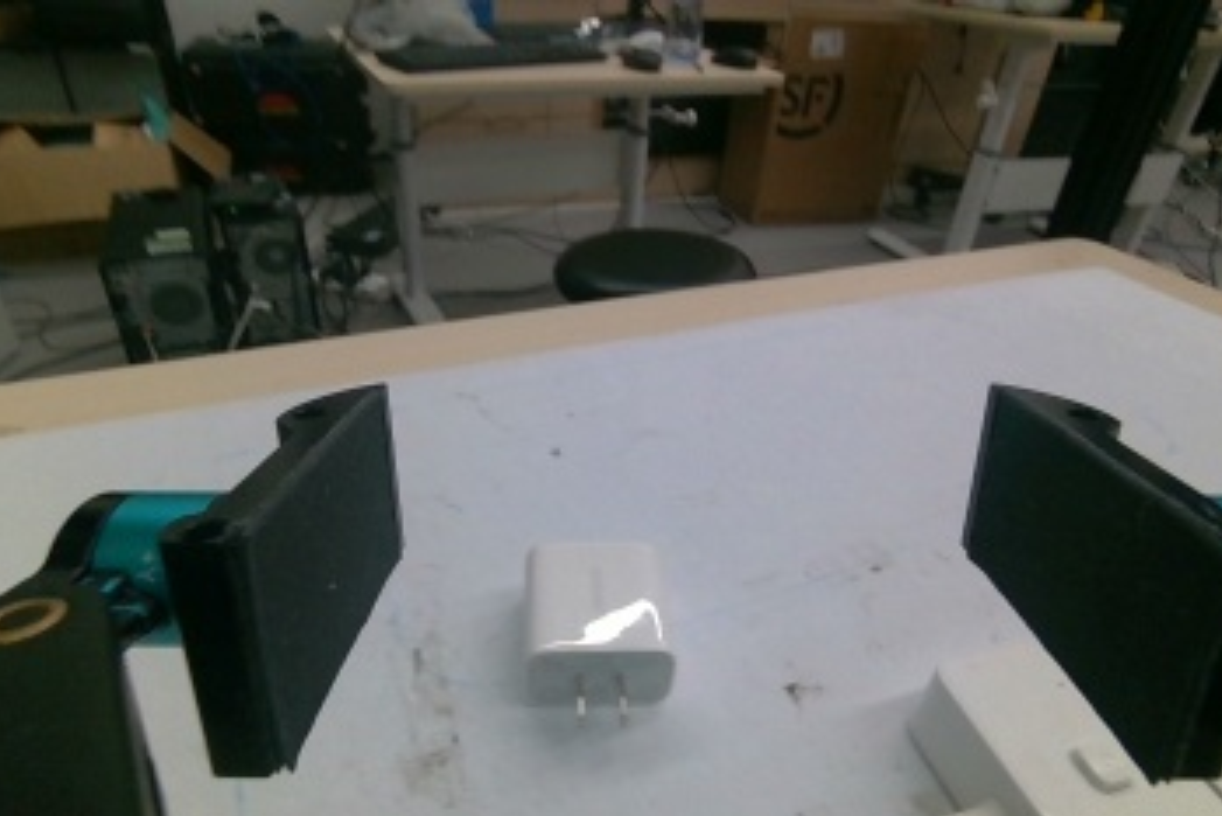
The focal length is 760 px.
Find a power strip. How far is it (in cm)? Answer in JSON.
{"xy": [1017, 744], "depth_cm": 21.0}
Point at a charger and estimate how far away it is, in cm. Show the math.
Pixel: (596, 656)
Opposite edges: (600, 544), (600, 702)
Size in the image = 702 − 544 = 158 px
Actual size ≈ 5.2 cm
Depth = focal length × actual size / size in the image = 760 × 5.2 / 158 = 25.0 cm
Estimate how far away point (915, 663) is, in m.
0.270
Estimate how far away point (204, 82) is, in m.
2.337
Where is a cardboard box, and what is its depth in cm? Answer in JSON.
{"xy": [810, 155], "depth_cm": 255.0}
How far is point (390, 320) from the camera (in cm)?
180.1
